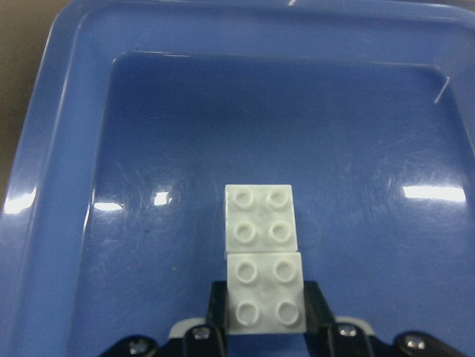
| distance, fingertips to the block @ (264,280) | 0.020 m |
